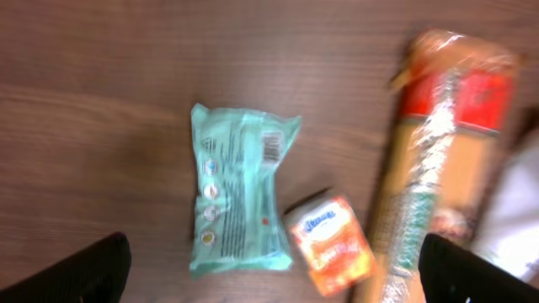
Tell me how wide the orange packet near (324, 228) is. No need to be exact.
The breadth of the orange packet near (324, 228) is about 52 millimeters.
Longest visible extent of the orange packet near (324, 228)? No need to be exact.
In real life, the orange packet near (324, 228) is about 78 millimeters long.
Could you tell me how far apart the orange packet near (324, 228) and the teal packet near (244, 138) really are? No need to be exact.
The orange packet near (324, 228) and the teal packet near (244, 138) sit about 96 millimeters from each other.
distance camera the teal packet near (244, 138)
No need to be exact.
The camera is separated from the teal packet near (244, 138) by 206 millimeters.
